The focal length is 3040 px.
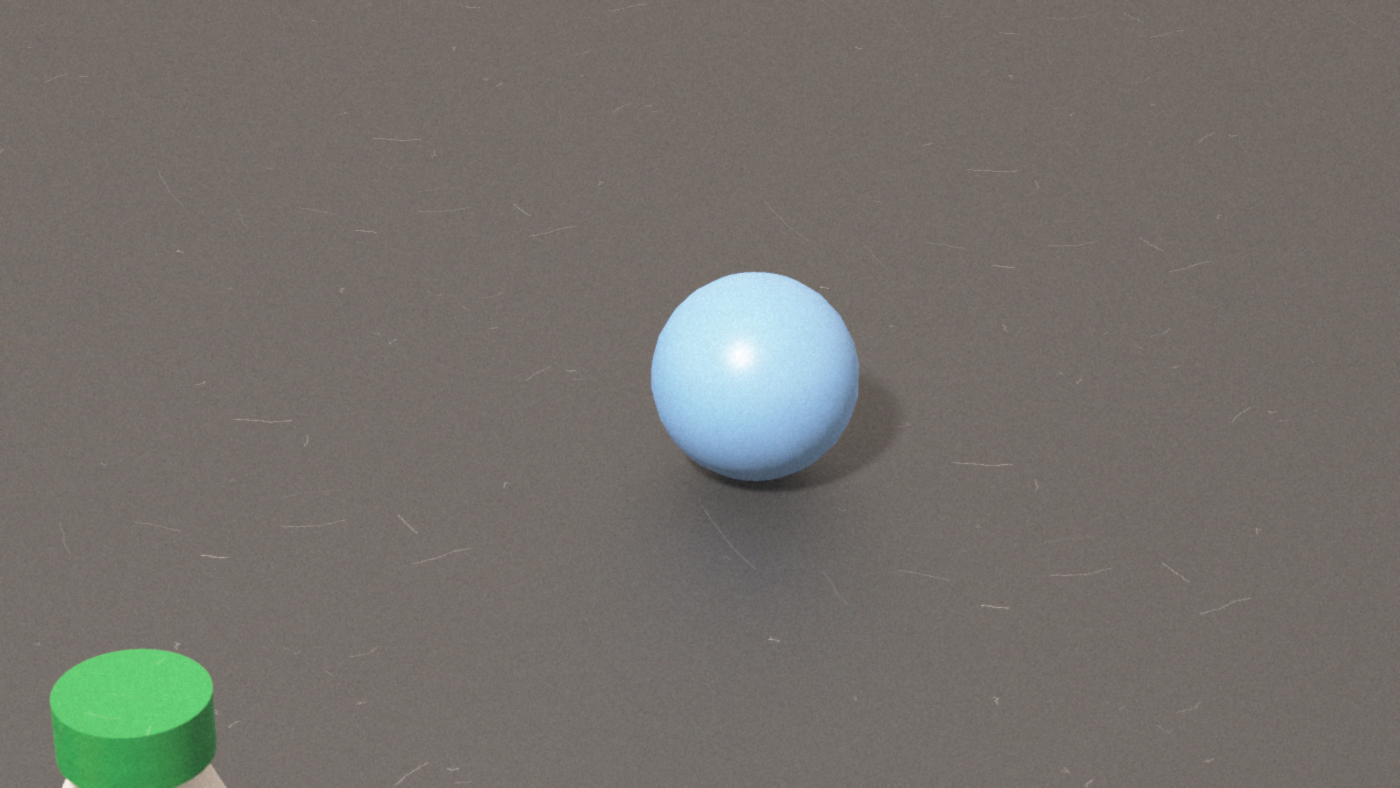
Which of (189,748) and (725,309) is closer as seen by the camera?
(189,748)

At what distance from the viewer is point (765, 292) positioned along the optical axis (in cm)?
95.5

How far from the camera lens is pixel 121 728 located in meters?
0.558

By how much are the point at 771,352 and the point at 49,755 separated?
25.3 centimetres

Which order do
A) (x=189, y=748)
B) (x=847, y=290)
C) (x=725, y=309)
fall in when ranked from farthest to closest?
1. (x=847, y=290)
2. (x=725, y=309)
3. (x=189, y=748)

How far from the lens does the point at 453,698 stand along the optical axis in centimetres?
86.9

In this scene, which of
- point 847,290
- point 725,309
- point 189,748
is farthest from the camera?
point 847,290

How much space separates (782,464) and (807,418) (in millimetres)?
19

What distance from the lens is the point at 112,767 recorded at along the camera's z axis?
1.833 feet

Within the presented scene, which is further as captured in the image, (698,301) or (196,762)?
(698,301)

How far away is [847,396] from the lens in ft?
3.151

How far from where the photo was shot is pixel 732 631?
90.3 centimetres

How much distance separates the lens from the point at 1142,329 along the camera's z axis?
1084 mm

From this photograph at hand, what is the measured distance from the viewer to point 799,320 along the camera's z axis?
0.950 meters

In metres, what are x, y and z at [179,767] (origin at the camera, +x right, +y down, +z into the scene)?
(-0.096, 0.069, 0.563)

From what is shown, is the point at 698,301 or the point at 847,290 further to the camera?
the point at 847,290

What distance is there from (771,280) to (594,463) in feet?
0.285

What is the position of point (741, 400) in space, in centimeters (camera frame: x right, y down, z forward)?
(1.3, 0.2, 94.3)

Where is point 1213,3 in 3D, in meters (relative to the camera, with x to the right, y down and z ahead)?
(0.232, -0.177, 1.376)

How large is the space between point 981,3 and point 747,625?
53.8cm

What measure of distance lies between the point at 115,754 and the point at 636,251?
1.956 ft

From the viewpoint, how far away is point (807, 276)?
111.8 centimetres

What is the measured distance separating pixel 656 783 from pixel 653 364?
17.9 centimetres
